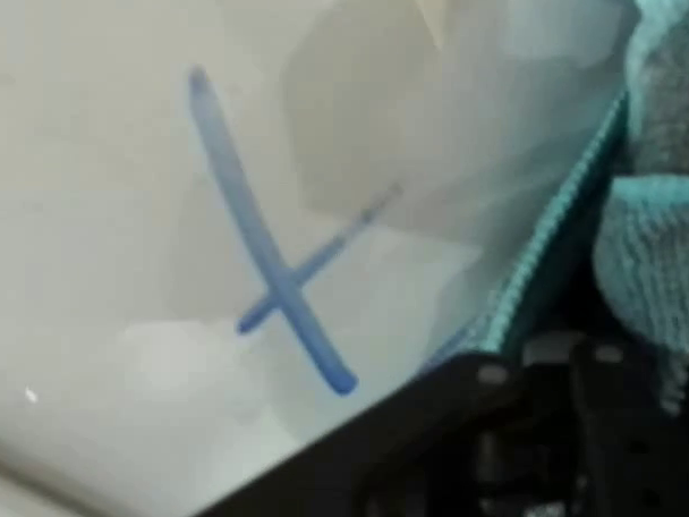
depth from camera for point column 488, row 358
0.121 meters
Find the depth of point column 683, row 382.
0.133 meters
Guess how far point column 636, row 362 is from the lens.
0.123 meters
Compute the depth of point column 516, row 367 in camera coordinates.
0.121 meters
Find the depth of point column 609, row 355.
0.125 meters
what is distance of point column 647, row 416 to the camera
0.100 meters
In this image, is point column 632, row 310 over 0.18 meters away from the camera? Reply YES or NO.
NO
